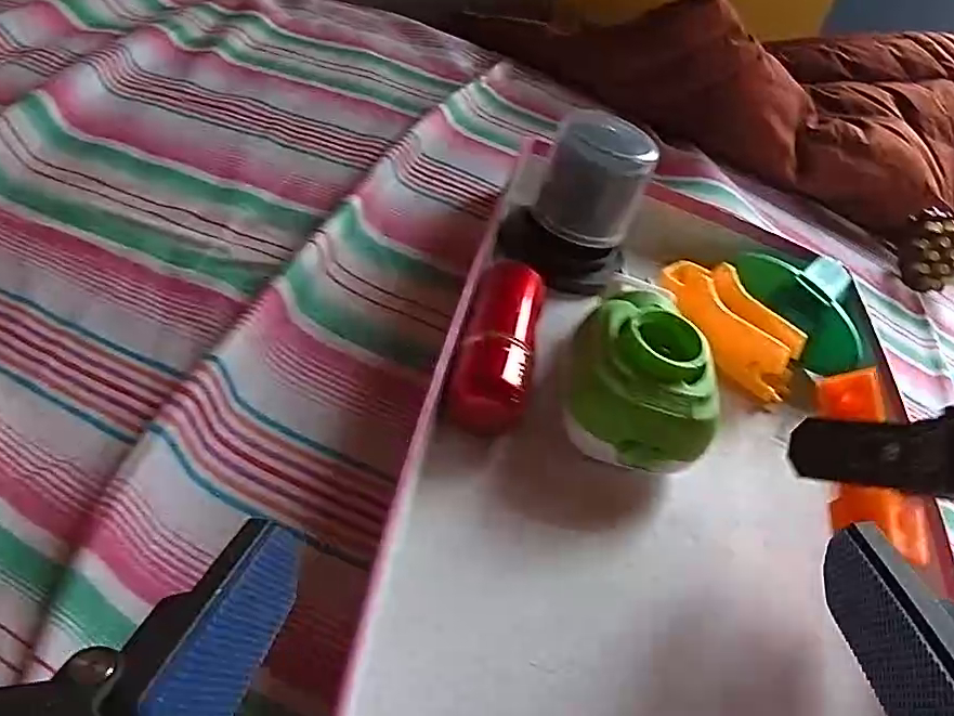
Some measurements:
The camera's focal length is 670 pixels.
**If the red cylinder @ x=495, y=354 drifted to the right in the image, would it gain clearance from the yellow clip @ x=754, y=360?**
no

**In a horizontally mirrored copy of this shot, the yellow clip sits on which side of the red cylinder @ x=495, y=354, left or right?**
left

